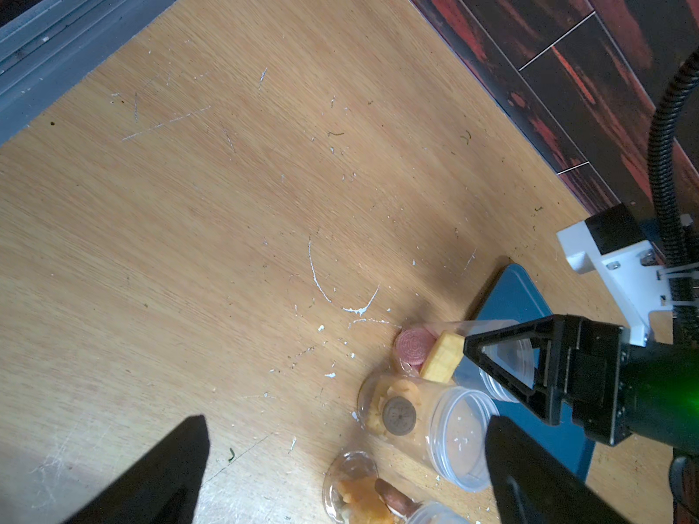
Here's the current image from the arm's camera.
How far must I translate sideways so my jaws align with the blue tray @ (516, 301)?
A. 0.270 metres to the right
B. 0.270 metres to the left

A

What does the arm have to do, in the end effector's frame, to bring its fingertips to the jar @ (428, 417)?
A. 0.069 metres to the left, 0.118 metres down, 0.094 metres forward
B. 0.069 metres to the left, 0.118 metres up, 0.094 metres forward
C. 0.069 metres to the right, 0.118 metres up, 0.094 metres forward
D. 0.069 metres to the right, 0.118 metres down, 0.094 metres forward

D

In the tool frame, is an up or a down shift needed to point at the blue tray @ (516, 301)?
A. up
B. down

B

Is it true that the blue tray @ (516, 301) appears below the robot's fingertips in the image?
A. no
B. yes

A

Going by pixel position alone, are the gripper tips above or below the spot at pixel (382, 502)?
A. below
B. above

B

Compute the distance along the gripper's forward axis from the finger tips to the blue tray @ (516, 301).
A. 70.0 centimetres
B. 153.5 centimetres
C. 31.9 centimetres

C

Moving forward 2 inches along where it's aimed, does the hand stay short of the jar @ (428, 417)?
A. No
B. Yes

B

